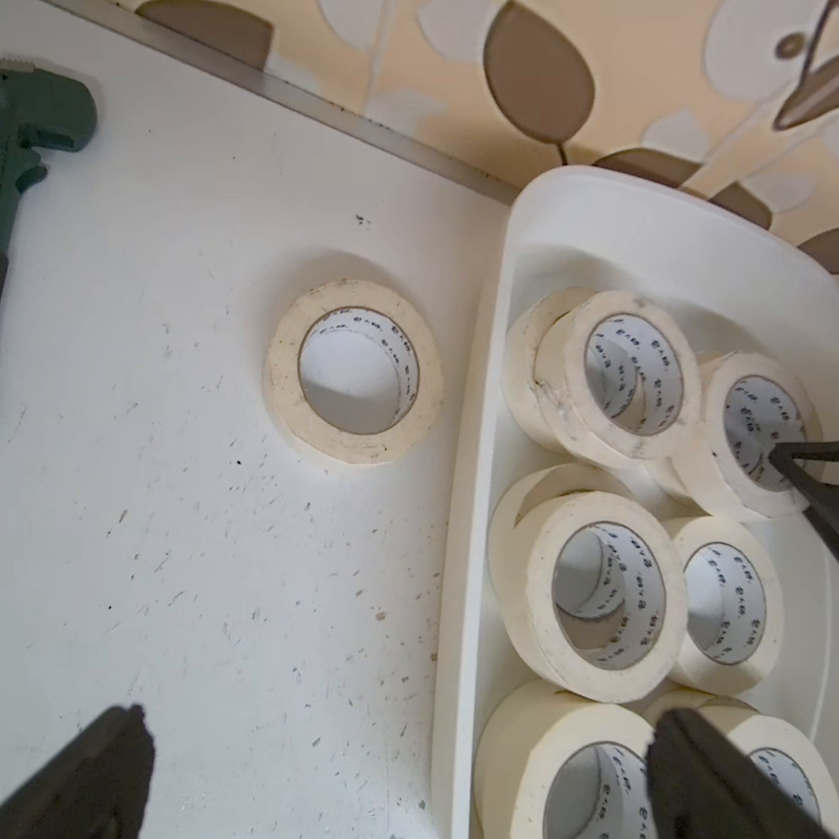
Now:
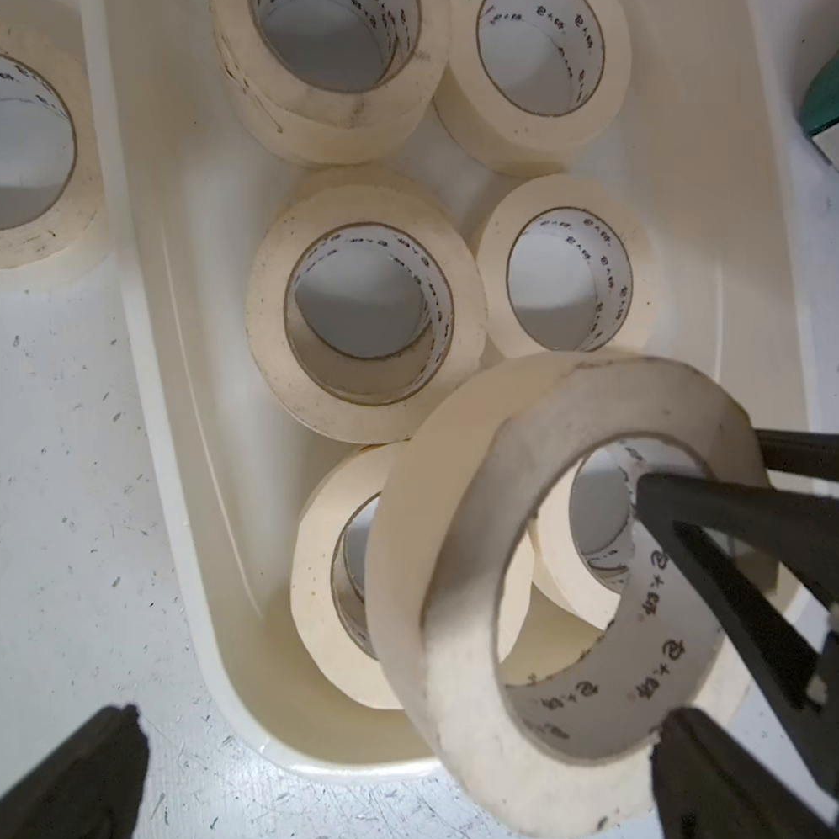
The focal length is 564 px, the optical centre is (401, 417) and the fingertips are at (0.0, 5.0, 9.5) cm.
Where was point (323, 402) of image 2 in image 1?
[566, 653]
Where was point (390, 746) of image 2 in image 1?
out of view
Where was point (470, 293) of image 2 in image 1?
[678, 599]
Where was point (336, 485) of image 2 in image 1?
[564, 727]
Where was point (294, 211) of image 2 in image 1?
[575, 500]
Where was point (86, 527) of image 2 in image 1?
[308, 682]
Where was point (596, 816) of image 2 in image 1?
out of view
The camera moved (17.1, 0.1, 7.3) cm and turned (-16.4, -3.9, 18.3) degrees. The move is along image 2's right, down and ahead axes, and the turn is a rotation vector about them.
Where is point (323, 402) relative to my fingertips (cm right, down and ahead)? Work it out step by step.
In image 1: (566, 653)
Lens distortion: small
Corrected for the turn = (566, 653) rotated by (16.4, 3.9, -18.3) degrees = (636, 420)
Shift in x = 636 - 323 = 313 px
Pixels from centre = 636 - 401 = 235 px
Depth = (focal length * move right - pixels from centre * move ahead) / shift = (564 * 17.1 - 235 * 7.3) / 313 = (9644.4 - 1715.5) / 313 = 7928.9 / 313 = 25.3 cm
Right of the camera = (x - centre x) * depth / focal length = (323 - 401) * 25.3 / 564 = -3.5 cm
Down from the camera = (y - centre y) * depth / focal length = (402 - 417) * 25.3 / 564 = -0.7 cm
Offset = (right, down, depth) - fingertips = (-3.5, -0.7, 25.3) - (0.0, 5.0, 9.5) = (-3.5, -5.7, 15.8) cm
Would the fingertips close on that exact spot? no
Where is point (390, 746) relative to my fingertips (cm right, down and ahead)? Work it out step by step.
In image 1: out of view, so can't triangulate
Estimated depth: about 25.1 cm
Right of the camera: about -0.5 cm
Down from the camera: about 13.7 cm
Offset = (right, down, depth) - fingertips = (-0.5, 13.7, 25.1) - (0.0, 5.0, 9.5) = (-0.5, 8.7, 15.6) cm
Would the fingertips close on that exact spot? no
